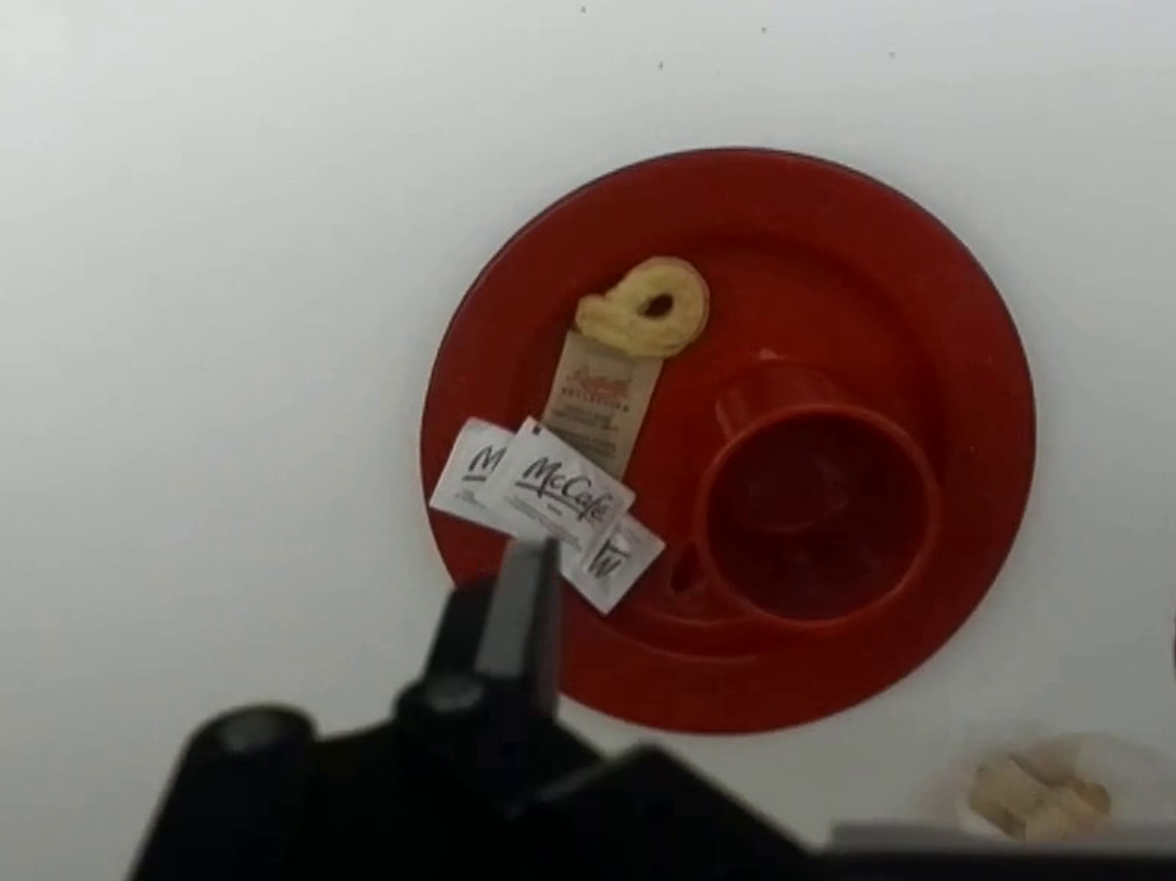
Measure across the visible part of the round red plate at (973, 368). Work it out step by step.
Actual span ≈ 26.1 cm
Opposite edges: (522, 227), (943, 647)
Span in pixels = sqrt((943 - 522)^2 + (647 - 227)^2) = 595 px
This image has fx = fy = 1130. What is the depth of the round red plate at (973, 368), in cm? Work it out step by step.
Distance = focal length * actual span / span in pixels = 1130 * 26.1 / 595 = 49.6 cm
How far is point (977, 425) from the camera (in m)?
0.474
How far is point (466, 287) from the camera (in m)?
0.473
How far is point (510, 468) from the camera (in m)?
0.474
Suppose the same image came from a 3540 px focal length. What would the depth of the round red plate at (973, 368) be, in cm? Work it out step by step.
Distance = focal length * actual span / span in pixels = 3540 * 26.1 / 595 = 155.3 cm
